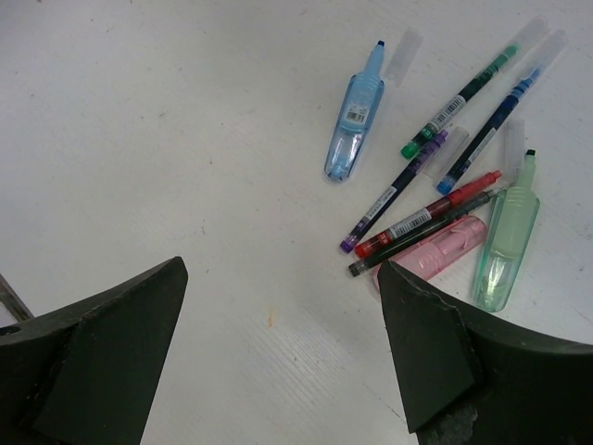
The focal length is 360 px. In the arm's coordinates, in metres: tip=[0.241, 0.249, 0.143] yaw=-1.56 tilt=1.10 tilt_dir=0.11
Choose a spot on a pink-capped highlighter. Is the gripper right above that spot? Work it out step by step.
Pink-capped highlighter: pixel (441, 249)
Where the gripper would land: (319, 284)
Error right in the picture ≈ 0.085 m
Error up in the picture ≈ 0.022 m
Picture right, in the arm's axes = (cos(yaw), sin(yaw)) = (cos(-1.56), sin(-1.56)) = (0.011, -1.000)
Picture up, in the arm's axes = (-sin(yaw), cos(yaw)) = (1.000, 0.011)
Move = error right · picture right + error up · picture up = 0.085 · (0.011, -1.000) + 0.022 · (1.000, 0.011) = (0.023, -0.085) m
New position = tip + move = (0.241, 0.249) + (0.023, -0.085) = (0.264, 0.164) m
Length of the move = √(0.023² + (-0.085)²) = 0.088 m
Lined up (within 0.02 m)? 0.088 ≥ 0.02, so no
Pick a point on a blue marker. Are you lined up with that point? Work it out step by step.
Blue marker: pixel (365, 87)
Where the gripper would land: (319, 284)
Error right in the picture ≈ 0.038 m
Error up in the picture ≈ 0.145 m
Picture right, in the arm's axes = (cos(yaw), sin(yaw)) = (cos(-1.56), sin(-1.56)) = (0.011, -1.000)
Picture up, in the arm's axes = (-sin(yaw), cos(yaw)) = (1.000, 0.011)
Move = error right · picture right + error up · picture up = 0.038 · (0.011, -1.000) + 0.145 · (1.000, 0.011) = (0.145, -0.036) m
New position = tip + move = (0.241, 0.249) + (0.145, -0.036) = (0.386, 0.213) m
Length of the move = √(0.145² + (-0.036)²) = 0.149 m
Lined up (within 0.02 m)? 0.149 ≥ 0.02, so no
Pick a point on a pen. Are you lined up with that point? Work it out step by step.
Pen: pixel (402, 181)
Where the gripper would land: (319, 284)
Error right in the picture ≈ 0.062 m
Error up in the picture ≈ 0.072 m
Picture right, in the arm's axes = (cos(yaw), sin(yaw)) = (cos(-1.56), sin(-1.56)) = (0.011, -1.000)
Picture up, in the arm's axes = (-sin(yaw), cos(yaw)) = (1.000, 0.011)
Move = error right · picture right + error up · picture up = 0.062 · (0.011, -1.000) + 0.072 · (1.000, 0.011) = (0.073, -0.061) m
New position = tip + move = (0.241, 0.249) + (0.073, -0.061) = (0.314, 0.188) m
Length of the move = √(0.073² + (-0.061)²) = 0.095 m
Lined up (within 0.02 m)? 0.095 ≥ 0.02, so no
